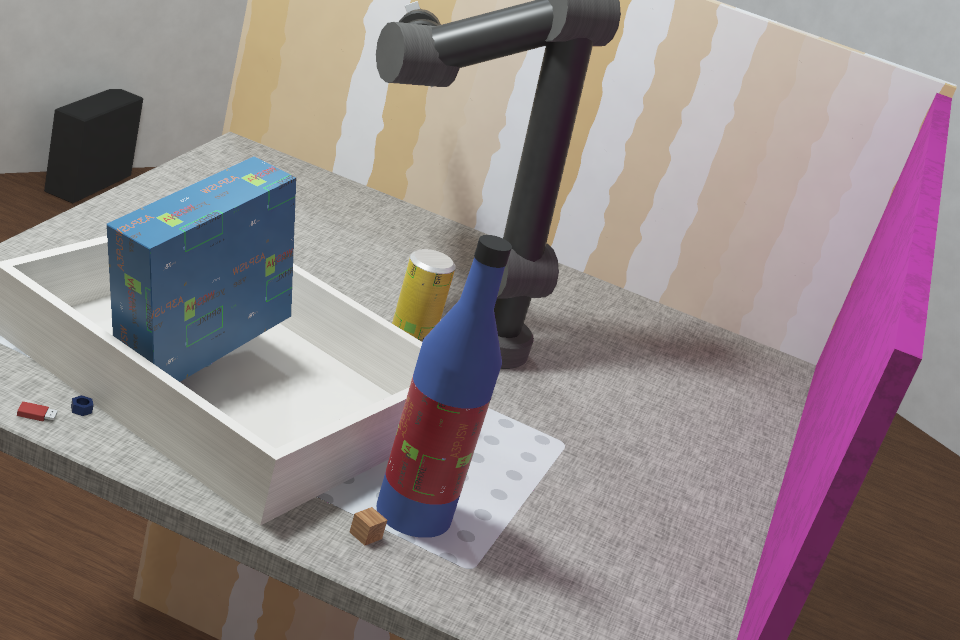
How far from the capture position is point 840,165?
1.779 meters

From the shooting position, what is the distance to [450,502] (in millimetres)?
1299

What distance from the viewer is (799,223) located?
182.4 centimetres

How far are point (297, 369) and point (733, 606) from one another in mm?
532

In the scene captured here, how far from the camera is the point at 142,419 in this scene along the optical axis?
131.7cm

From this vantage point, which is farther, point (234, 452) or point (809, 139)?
point (809, 139)

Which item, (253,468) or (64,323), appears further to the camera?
(64,323)

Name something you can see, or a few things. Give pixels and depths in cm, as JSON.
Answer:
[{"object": "cube", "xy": [368, 526], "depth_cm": 126.3}, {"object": "bottle", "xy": [446, 404], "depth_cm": 123.6}]

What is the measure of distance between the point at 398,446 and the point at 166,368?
0.258 m

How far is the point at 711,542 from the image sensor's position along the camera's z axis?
1.432 meters

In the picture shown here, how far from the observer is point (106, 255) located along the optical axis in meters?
1.504

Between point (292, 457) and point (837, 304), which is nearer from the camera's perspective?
point (292, 457)

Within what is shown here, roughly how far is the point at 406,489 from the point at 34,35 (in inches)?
110.16

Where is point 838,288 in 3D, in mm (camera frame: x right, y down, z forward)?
(484, -43, 1839)

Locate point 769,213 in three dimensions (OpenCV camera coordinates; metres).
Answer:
(0.389, -0.143, 1.833)

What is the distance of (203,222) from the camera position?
1.310m

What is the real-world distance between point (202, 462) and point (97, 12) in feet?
9.093

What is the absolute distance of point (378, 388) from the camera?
59.78 inches
